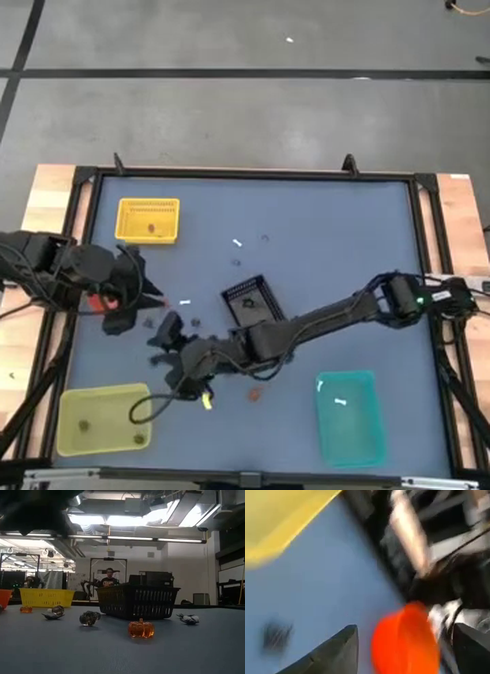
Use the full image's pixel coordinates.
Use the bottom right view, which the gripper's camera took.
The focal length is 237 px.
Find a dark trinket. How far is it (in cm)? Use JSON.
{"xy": [277, 634], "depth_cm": 20.1}
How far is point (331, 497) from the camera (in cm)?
19.8
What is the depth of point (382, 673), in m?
0.303
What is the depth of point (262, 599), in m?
0.203
